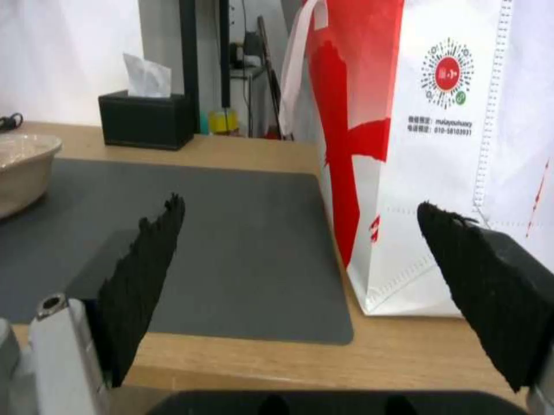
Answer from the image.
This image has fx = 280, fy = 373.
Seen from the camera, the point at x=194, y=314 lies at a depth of 30.7 cm.
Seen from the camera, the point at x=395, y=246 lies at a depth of 28.5 cm.
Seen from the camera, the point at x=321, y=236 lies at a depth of 43.8 cm.
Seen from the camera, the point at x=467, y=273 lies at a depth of 9.5 cm.
